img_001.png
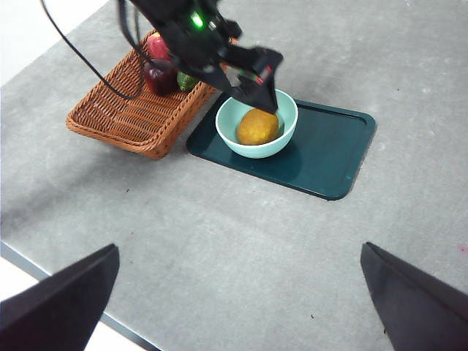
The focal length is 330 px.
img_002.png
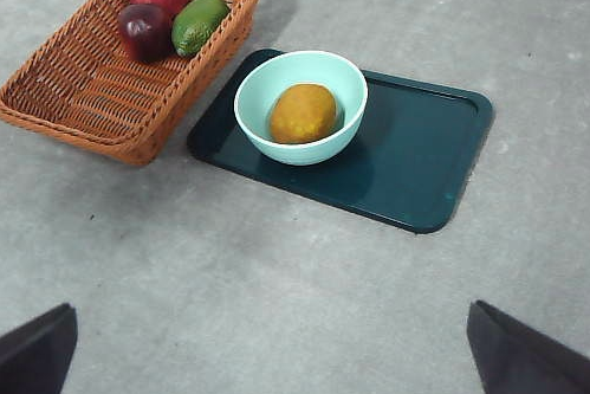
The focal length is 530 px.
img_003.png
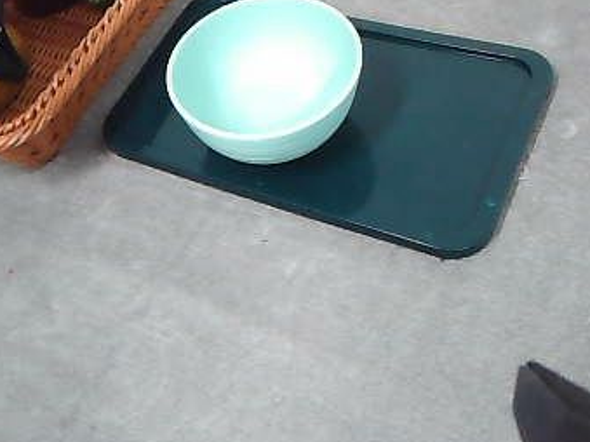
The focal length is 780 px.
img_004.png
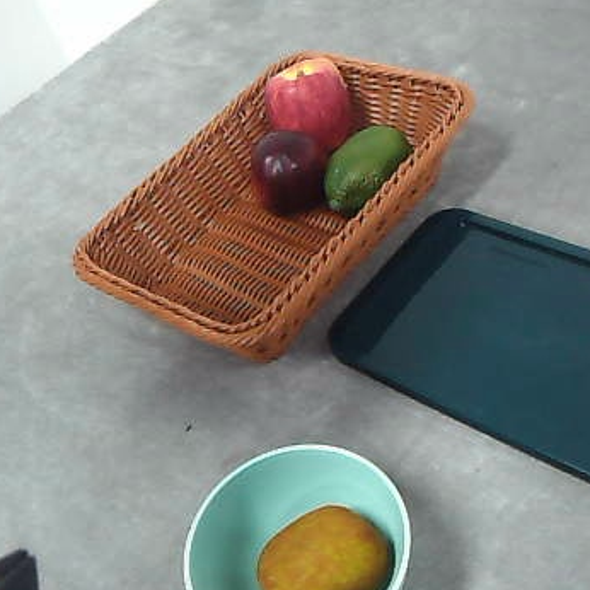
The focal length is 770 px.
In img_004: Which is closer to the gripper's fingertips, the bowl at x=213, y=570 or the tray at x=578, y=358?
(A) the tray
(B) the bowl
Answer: B
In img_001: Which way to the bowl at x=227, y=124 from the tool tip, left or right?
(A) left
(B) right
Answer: A
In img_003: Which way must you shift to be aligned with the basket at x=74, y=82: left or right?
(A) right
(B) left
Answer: B
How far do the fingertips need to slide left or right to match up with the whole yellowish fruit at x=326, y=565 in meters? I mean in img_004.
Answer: Right: 0.004 m.
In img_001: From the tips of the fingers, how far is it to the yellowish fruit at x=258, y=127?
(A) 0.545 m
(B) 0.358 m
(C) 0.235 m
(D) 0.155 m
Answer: B
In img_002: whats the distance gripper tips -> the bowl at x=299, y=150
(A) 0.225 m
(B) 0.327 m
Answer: B
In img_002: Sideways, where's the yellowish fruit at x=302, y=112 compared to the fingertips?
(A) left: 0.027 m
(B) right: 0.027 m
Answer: B
